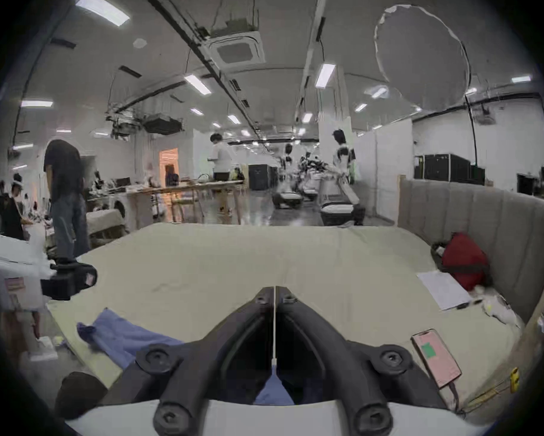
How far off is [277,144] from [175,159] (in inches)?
194.90

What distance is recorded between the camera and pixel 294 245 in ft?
2.70

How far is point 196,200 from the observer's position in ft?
10.32

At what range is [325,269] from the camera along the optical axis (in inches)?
23.13

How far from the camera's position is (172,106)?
6.19 metres

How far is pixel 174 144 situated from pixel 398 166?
26.380 ft

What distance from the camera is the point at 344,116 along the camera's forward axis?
4.93m

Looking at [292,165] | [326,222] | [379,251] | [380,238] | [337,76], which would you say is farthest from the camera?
[337,76]

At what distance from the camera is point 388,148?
237.3 centimetres

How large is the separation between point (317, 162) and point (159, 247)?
2161 millimetres

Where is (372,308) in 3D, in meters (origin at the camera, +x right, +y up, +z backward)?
(0.269, -0.245, -0.362)

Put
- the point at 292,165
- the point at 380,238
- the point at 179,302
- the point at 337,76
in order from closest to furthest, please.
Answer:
the point at 179,302 → the point at 380,238 → the point at 292,165 → the point at 337,76

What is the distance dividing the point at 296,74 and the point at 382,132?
480.5 cm

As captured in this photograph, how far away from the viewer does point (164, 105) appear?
228.40 inches

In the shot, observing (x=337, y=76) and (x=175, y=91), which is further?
(x=175, y=91)

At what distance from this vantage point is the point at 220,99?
247.13 inches

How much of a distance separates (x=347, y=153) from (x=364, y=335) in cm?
238.3

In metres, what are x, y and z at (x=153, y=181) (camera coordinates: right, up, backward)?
(-2.920, 0.890, -3.454)

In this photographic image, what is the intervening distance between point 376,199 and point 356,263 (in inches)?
115.52

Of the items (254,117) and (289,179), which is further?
(254,117)

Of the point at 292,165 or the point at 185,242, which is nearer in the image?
the point at 185,242

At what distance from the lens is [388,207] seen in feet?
8.40

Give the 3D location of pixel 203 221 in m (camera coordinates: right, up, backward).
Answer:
(-1.423, -0.075, -3.329)
